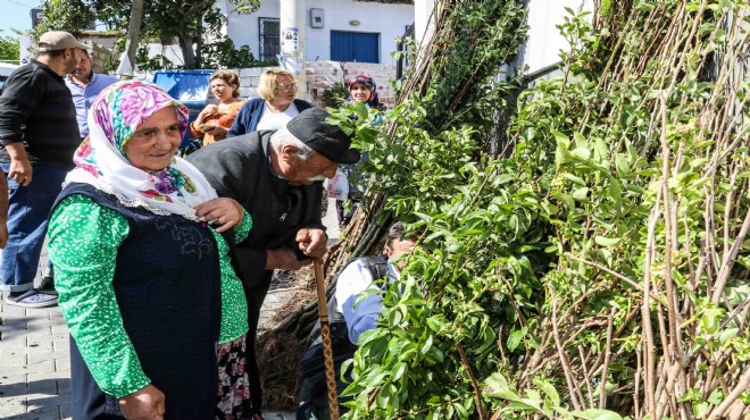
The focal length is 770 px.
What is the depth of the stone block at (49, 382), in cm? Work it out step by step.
Edge pixels: (29, 382), (69, 385)
Real size ≈ 22.8 cm
Size in the image = sqrt((69 - 29)^2 + (385 - 382)^2) = 40 px
Distance from the camera = focal length * real size / size in the image = 770 * 22.8 / 40 = 438.9 cm
